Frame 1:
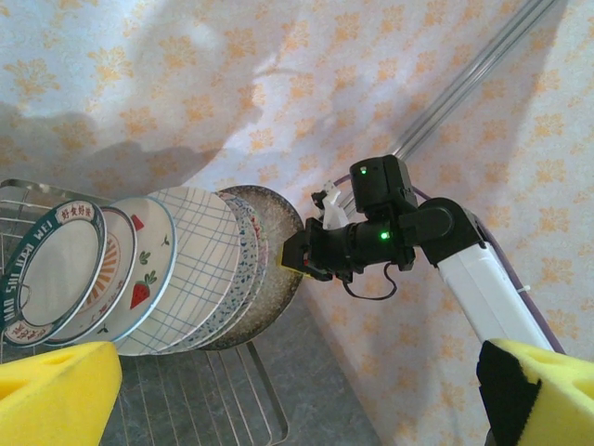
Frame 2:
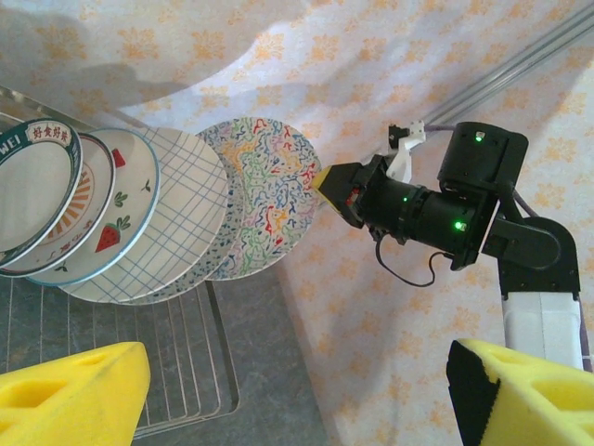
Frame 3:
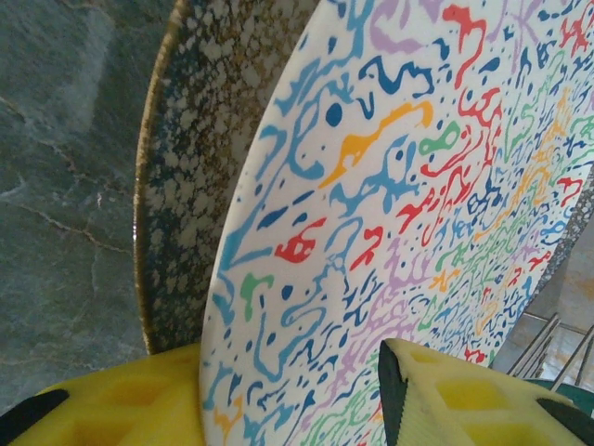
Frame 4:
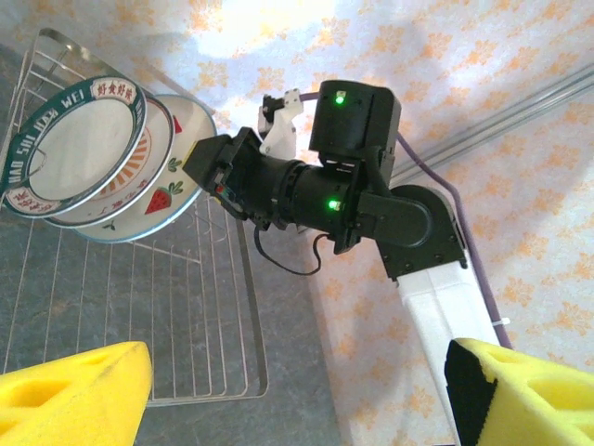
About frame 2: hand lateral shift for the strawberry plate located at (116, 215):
Left by 209 millimetres.
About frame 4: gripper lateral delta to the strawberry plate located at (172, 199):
Left by 136 millimetres.
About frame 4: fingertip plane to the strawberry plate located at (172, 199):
295 millimetres.
